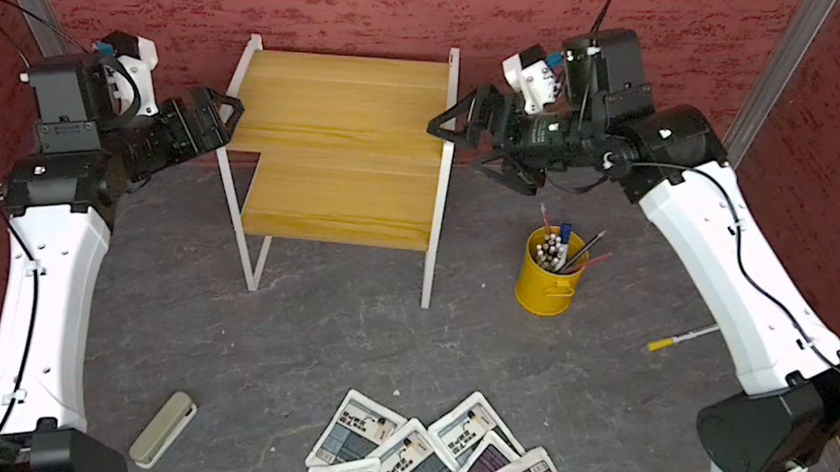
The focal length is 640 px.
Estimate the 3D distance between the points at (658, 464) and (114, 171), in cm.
78.8
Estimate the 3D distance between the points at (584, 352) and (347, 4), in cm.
65.6
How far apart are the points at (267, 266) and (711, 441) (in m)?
0.732
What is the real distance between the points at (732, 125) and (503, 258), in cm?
51.1
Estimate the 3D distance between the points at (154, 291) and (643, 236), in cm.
85.0
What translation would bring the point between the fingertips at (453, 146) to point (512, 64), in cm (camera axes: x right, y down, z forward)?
6.2, -8.8, -3.0
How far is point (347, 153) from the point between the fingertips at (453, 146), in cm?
13.9
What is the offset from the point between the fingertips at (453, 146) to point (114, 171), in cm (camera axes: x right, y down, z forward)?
-31.9, 4.4, -17.7
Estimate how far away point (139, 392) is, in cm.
94.6
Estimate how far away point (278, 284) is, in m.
1.067
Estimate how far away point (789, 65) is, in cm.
106.6
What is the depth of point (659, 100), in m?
1.154
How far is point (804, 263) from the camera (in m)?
1.035
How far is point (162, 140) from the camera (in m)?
0.663
